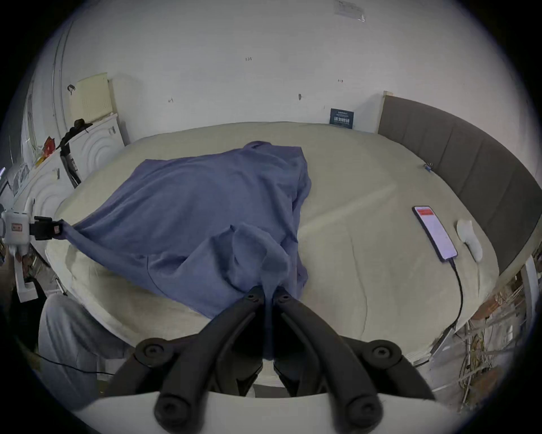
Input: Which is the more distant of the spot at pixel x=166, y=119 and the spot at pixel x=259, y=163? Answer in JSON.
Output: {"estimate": "spot at pixel x=166, y=119"}
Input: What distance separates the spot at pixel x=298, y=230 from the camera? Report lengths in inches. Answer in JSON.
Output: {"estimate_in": 10.3}
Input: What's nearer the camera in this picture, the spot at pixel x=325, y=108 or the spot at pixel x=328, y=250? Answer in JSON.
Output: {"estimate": "spot at pixel x=328, y=250"}
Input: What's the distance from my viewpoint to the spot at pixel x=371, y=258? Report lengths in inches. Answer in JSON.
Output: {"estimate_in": 8.6}
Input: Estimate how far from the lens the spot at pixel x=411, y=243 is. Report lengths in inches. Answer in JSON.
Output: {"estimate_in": 9.0}
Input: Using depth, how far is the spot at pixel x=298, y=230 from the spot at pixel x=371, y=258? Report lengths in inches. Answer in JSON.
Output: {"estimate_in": 5.1}
